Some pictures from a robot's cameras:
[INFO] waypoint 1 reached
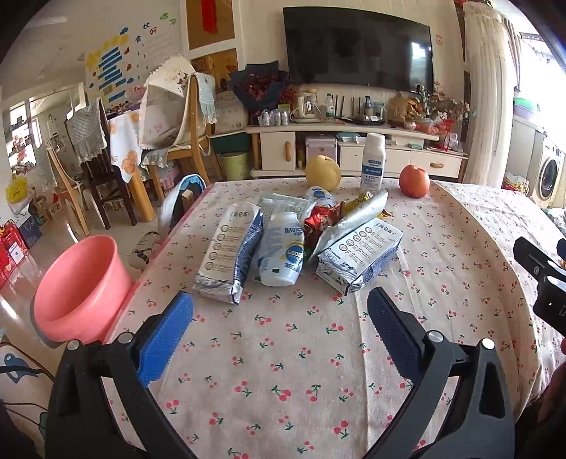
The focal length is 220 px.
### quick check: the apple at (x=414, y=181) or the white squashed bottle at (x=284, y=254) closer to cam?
The apple at (x=414, y=181) and the white squashed bottle at (x=284, y=254) differ in depth, and the closer of them is the white squashed bottle.

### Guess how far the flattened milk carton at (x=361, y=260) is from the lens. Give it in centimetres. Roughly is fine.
The camera sees the flattened milk carton at (x=361, y=260) at a depth of 25 cm.

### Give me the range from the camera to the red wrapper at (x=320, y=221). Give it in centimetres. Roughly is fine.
Along the camera's viewing axis, the red wrapper at (x=320, y=221) is 27 cm out.

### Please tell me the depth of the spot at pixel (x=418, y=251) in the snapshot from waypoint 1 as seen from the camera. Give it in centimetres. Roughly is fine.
Measured from the camera, the spot at pixel (x=418, y=251) in the snapshot from waypoint 1 is 29 cm away.

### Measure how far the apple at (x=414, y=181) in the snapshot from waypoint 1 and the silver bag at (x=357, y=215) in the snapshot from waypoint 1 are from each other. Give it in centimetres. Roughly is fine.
The distance from the apple at (x=414, y=181) in the snapshot from waypoint 1 to the silver bag at (x=357, y=215) in the snapshot from waypoint 1 is 28 cm.

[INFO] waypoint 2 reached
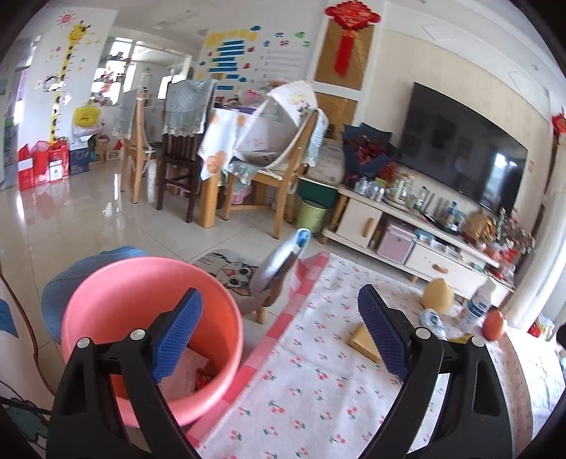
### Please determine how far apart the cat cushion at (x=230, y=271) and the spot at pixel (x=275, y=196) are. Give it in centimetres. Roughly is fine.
The 3D distance between the cat cushion at (x=230, y=271) and the spot at pixel (x=275, y=196) comes to 137 cm.

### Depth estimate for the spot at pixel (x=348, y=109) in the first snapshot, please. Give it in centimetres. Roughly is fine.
From the lens, the spot at pixel (x=348, y=109) in the first snapshot is about 149 cm away.

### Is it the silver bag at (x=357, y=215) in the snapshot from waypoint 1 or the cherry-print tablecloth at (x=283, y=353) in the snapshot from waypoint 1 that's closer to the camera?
Of the cherry-print tablecloth at (x=283, y=353) in the snapshot from waypoint 1 and the silver bag at (x=357, y=215) in the snapshot from waypoint 1, the one nearer the lens is the cherry-print tablecloth.

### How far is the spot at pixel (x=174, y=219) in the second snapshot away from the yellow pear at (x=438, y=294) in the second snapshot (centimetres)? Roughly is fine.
The vector from the spot at pixel (x=174, y=219) in the second snapshot to the yellow pear at (x=438, y=294) in the second snapshot has a length of 153 cm.

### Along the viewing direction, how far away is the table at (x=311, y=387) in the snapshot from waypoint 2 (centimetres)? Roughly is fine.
The camera is separated from the table at (x=311, y=387) in the snapshot from waypoint 2 by 20 cm.

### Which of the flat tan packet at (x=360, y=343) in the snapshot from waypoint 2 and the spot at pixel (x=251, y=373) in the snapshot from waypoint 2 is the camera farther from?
Between the flat tan packet at (x=360, y=343) in the snapshot from waypoint 2 and the spot at pixel (x=251, y=373) in the snapshot from waypoint 2, the more distant from the lens is the flat tan packet at (x=360, y=343) in the snapshot from waypoint 2.

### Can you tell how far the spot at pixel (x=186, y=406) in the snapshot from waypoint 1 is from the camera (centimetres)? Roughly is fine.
The spot at pixel (x=186, y=406) in the snapshot from waypoint 1 appears at a camera distance of 14 cm.

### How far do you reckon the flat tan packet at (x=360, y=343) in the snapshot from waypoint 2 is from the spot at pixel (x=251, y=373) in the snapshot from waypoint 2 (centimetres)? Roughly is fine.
Going straight from the flat tan packet at (x=360, y=343) in the snapshot from waypoint 2 to the spot at pixel (x=251, y=373) in the snapshot from waypoint 2 covers 16 cm.

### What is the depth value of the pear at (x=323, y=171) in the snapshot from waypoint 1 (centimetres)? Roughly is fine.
Relative to the camera, the pear at (x=323, y=171) in the snapshot from waypoint 1 sits at a depth of 44 cm.

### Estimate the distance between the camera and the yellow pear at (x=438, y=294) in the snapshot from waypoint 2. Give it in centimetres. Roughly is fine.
The yellow pear at (x=438, y=294) in the snapshot from waypoint 2 appears at a camera distance of 36 cm.

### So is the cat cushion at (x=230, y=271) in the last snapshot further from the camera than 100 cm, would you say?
no

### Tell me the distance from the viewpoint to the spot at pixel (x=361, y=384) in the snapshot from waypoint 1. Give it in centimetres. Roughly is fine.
The image puts the spot at pixel (x=361, y=384) in the snapshot from waypoint 1 at a depth of 15 cm.

